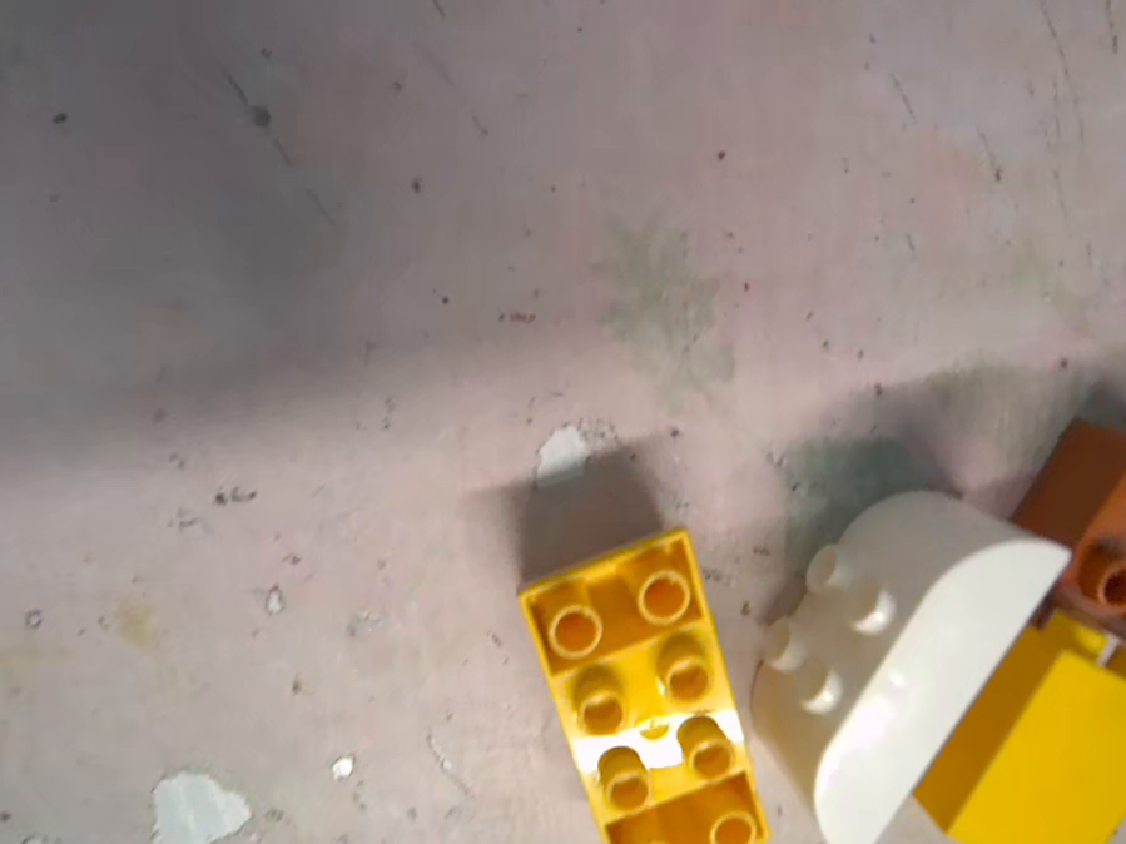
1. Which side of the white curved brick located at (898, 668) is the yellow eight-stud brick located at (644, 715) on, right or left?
left
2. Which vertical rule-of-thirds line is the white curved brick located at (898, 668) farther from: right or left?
left
